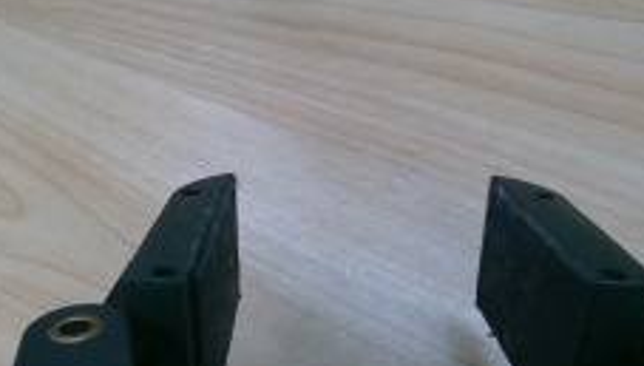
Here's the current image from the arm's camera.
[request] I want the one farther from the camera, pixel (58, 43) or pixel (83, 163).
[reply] Pixel (58, 43).
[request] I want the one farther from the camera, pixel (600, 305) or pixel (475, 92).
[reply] Pixel (475, 92).
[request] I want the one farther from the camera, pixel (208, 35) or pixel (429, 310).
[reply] Pixel (208, 35).
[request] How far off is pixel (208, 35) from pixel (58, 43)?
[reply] About 4.3 centimeters.
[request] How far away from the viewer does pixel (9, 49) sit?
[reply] About 17.3 centimeters.
